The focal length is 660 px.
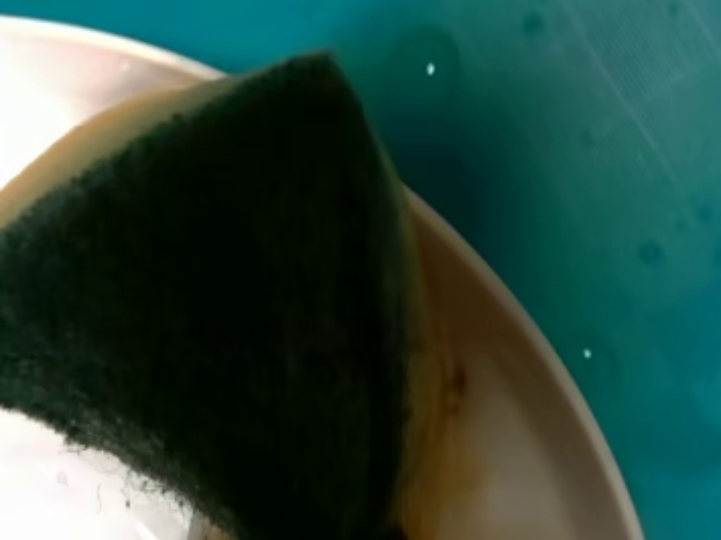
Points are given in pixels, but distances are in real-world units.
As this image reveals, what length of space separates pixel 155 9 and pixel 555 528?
0.10 metres

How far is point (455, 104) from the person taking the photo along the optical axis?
0.316 feet

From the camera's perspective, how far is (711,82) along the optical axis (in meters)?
0.09

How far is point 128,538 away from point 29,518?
1.9 centimetres

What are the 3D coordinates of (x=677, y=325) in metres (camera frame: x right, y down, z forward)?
(0.045, 0.008, 0.096)

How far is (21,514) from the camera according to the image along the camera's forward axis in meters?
0.11

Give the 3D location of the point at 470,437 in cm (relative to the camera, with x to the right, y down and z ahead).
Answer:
(1.7, 2.6, 10.1)

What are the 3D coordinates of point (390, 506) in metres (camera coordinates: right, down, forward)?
(0.004, 0.031, 0.085)

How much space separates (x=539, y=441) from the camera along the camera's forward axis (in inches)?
3.92

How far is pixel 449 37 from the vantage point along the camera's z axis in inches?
3.75

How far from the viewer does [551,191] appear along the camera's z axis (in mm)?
96

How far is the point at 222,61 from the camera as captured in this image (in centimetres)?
10.0

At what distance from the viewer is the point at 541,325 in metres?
0.10

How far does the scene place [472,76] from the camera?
0.10 metres

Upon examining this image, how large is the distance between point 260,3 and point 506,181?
0.147 ft
